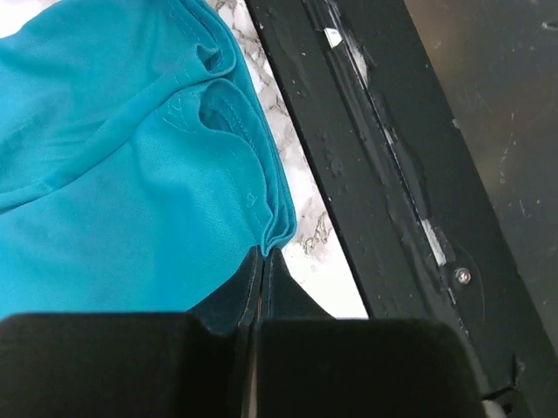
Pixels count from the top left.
What is the Euclidean distance between point column 173, row 180 and point column 319, row 353, in centimeters? 18.5 centimetres.
What is the Euclidean distance between point column 20, row 194 and point column 285, row 55, in centimeters? 19.5 centimetres.
What is the Euclidean distance between point column 370, row 50 and point column 289, row 293, in centimeters? 23.3 centimetres.
Please tell me the depth of point column 285, row 55 as seen from the camera. Answer in centimeters. 25.1 centimetres.
